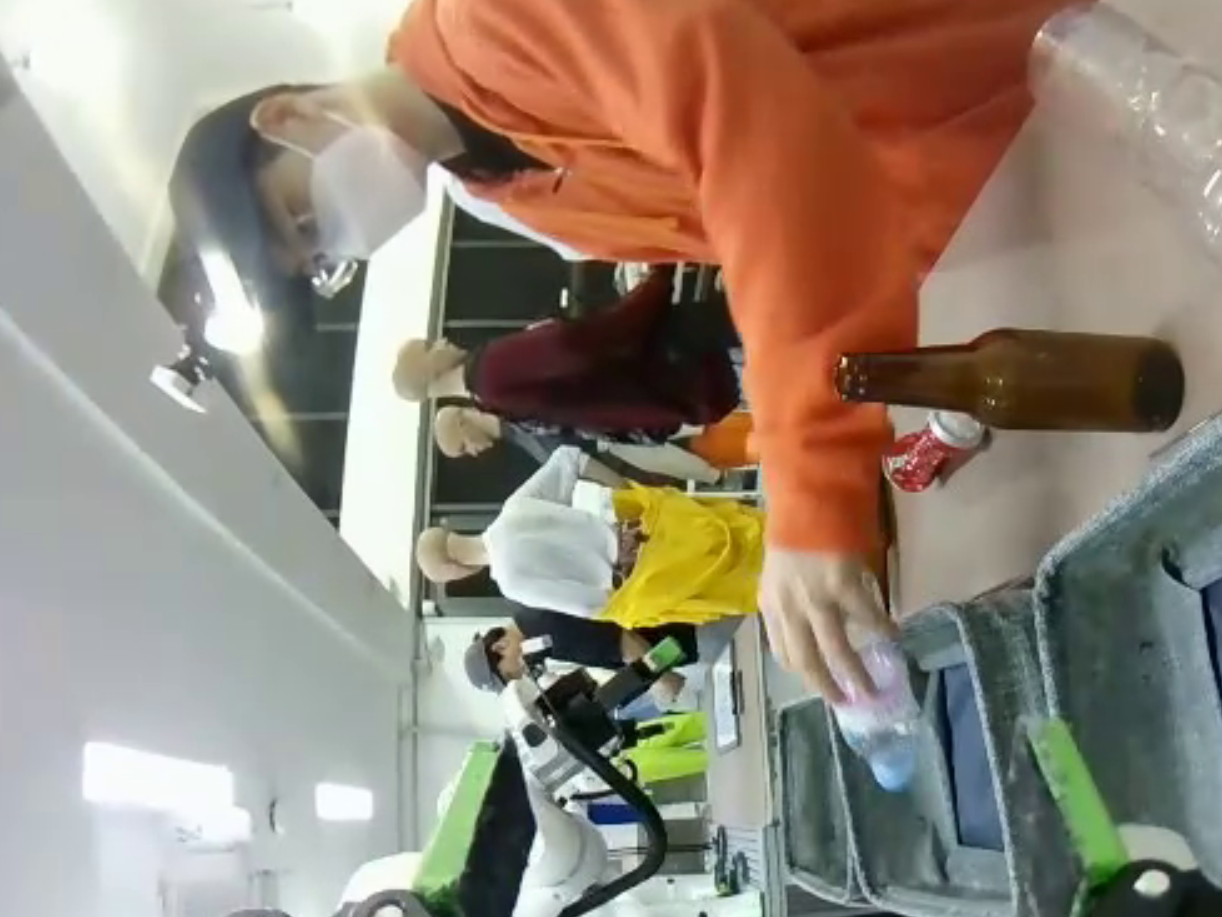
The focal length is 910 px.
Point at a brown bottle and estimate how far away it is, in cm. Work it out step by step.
Location: (1018, 378)
Edges: (1007, 428), (1011, 331)
Size in pixels = sqrt((1011 - 1007)**2 + (428 - 331)**2) = 97 px
True size ~ 5.1 cm
Distance = focal length * true size / size in pixels = 910 * 5.1 / 97 = 47.8 cm
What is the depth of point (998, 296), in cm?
68.2
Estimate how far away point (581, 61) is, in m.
0.592
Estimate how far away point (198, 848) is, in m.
2.456
